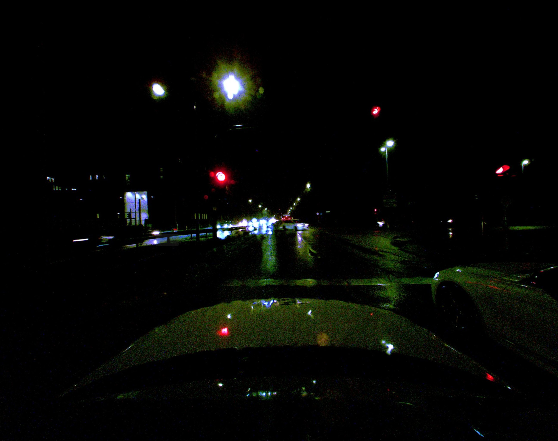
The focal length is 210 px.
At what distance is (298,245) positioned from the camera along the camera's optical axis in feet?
40.0

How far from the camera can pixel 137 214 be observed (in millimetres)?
28310

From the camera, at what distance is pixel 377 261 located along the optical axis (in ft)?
24.1

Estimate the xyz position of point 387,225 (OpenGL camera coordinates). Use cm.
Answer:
(1555, -86, -3111)

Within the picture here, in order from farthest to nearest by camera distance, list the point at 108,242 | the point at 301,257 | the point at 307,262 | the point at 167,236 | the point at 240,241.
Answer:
the point at 167,236 → the point at 240,241 → the point at 108,242 → the point at 301,257 → the point at 307,262

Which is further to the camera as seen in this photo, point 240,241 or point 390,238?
point 390,238

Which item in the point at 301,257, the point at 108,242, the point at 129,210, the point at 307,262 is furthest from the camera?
the point at 129,210

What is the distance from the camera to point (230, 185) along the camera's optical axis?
29.3 ft

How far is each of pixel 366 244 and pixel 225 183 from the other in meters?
8.36

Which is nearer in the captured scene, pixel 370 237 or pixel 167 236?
pixel 167 236

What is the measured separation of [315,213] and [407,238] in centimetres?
3841

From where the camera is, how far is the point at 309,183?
58697mm

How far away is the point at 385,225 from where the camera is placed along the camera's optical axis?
31.3m

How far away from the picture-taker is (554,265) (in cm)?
191

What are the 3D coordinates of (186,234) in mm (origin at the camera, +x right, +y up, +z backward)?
(-6882, -1103, -14951)

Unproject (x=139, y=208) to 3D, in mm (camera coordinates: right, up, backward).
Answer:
(-19526, 1421, -28494)

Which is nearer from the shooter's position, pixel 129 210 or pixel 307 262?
pixel 307 262

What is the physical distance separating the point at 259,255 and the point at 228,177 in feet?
11.7

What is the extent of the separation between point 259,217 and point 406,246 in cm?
3315

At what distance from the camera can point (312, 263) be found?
289 inches

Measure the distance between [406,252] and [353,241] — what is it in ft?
15.7

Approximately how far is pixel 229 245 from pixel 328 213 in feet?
123

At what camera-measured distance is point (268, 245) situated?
12.6 m
